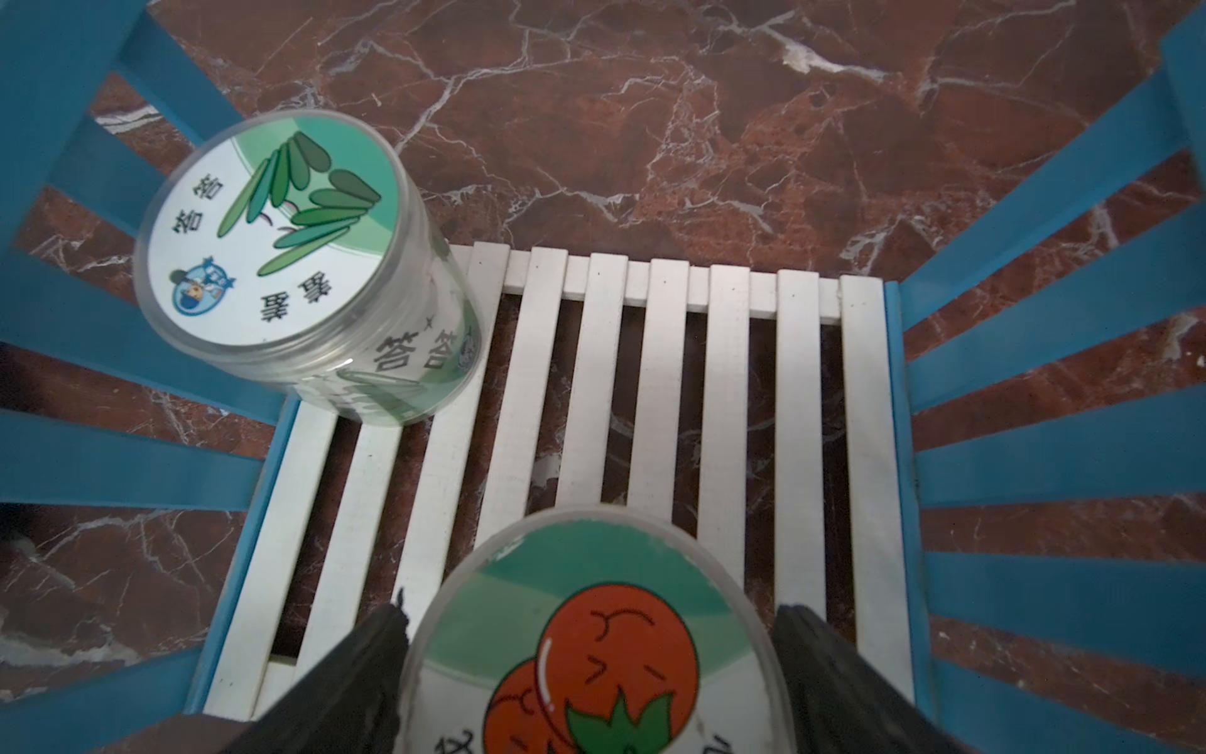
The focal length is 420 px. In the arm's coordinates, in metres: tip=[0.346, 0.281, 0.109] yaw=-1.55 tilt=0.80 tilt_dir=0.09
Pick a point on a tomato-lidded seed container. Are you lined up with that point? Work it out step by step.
Tomato-lidded seed container: pixel (607, 653)
Spot straight below the gripper: (592, 622)
Error right in the picture ≈ 0.004 m
Error up in the picture ≈ -0.004 m
Picture right, in the arm's axes = (cos(yaw), sin(yaw)) = (cos(-1.55), sin(-1.55)) = (0.021, -1.000)
Picture up, in the arm's axes = (-sin(yaw), cos(yaw)) = (1.000, 0.021)
Move = error right × picture right + error up × picture up = 0.004 × (0.021, -1.000) + (-0.004) × (1.000, 0.021) = (-0.004, -0.004) m
Target = tip + move = (0.346, 0.281) + (-0.004, -0.004) = (0.342, 0.277) m
Distance to move = √((-0.004)² + (-0.004)²) = 0.006 m
Lined up (within 0.02 m)? 0.006 < 0.02, so yes
